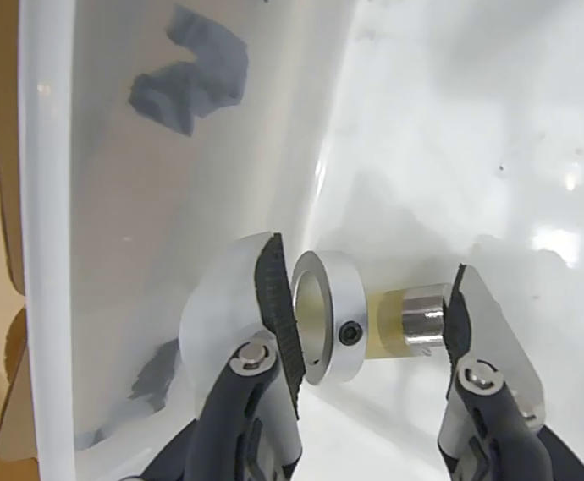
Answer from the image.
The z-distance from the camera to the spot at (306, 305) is 5.4 in.
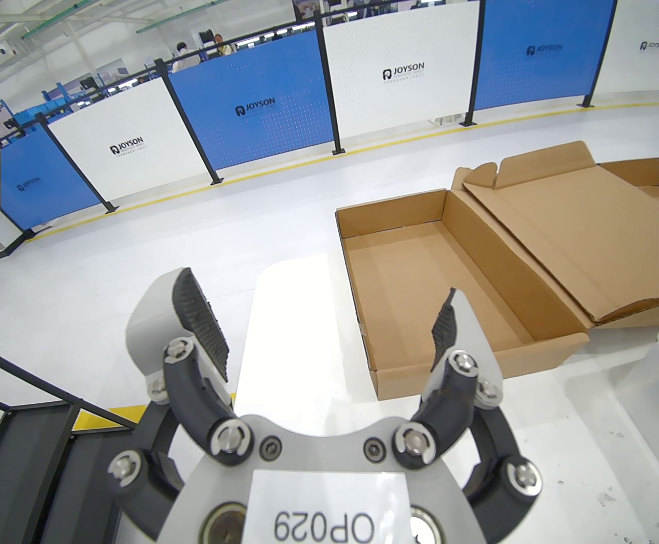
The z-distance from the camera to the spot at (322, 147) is 109.6 in.
